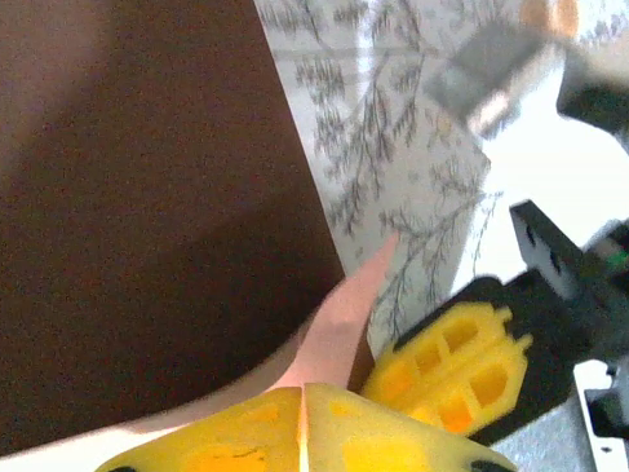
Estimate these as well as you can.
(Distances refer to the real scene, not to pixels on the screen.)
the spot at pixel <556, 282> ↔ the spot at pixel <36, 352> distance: 13 cm
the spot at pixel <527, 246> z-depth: 16 cm
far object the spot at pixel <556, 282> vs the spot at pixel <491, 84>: the spot at pixel <556, 282>
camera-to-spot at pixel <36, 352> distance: 9 cm
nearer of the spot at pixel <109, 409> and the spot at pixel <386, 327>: the spot at pixel <109, 409>
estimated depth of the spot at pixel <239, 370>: 13 cm
